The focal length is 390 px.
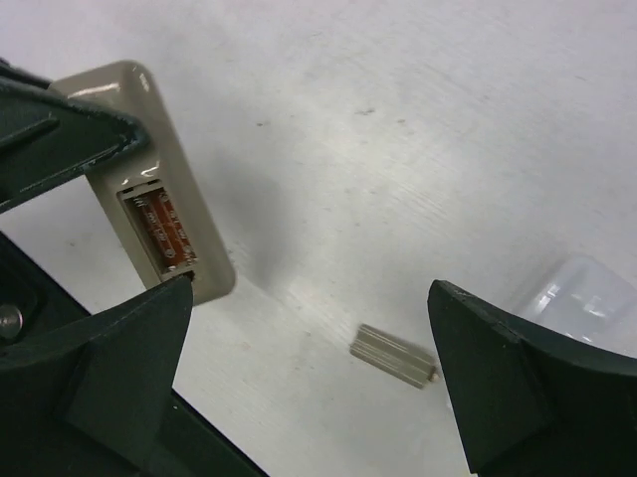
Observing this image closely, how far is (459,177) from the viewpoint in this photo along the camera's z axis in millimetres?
268

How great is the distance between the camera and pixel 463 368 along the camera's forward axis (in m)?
0.114

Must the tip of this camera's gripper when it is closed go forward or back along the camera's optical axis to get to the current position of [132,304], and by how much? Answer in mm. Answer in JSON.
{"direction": "back", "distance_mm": 39}

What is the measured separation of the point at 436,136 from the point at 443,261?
0.087m

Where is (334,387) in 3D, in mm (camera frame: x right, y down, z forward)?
(13, 109, 285)

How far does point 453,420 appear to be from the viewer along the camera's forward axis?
26.6 cm

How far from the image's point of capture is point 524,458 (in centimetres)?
8.2

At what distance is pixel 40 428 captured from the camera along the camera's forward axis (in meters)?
0.067

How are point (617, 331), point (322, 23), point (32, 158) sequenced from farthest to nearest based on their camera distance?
point (322, 23) > point (617, 331) > point (32, 158)

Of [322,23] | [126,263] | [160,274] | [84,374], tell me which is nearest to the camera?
[84,374]

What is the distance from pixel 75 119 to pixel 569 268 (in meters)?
0.291

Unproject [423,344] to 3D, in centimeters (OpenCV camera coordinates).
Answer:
(7.4, 7.5, 27.2)

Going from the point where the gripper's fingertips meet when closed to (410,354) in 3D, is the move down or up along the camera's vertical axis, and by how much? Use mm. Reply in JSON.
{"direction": "down", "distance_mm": 63}

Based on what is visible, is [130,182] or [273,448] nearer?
[130,182]

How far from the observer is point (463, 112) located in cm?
26.8

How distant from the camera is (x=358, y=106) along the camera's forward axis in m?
0.285

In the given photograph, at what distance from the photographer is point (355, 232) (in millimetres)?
284

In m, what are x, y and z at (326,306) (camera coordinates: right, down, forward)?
(0.008, 0.051, 0.287)

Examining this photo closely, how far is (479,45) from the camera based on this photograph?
267 millimetres

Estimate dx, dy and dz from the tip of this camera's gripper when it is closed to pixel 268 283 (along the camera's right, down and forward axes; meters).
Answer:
(-0.034, 0.017, 0.149)

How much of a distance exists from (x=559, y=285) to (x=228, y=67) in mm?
288

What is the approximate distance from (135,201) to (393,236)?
16.7 cm

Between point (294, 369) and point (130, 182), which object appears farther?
point (294, 369)

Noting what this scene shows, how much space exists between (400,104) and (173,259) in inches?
7.32

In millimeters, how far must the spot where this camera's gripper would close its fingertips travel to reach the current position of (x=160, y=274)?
99

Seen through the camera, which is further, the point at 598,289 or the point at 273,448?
the point at 273,448

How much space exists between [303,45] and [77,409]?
11.23 inches
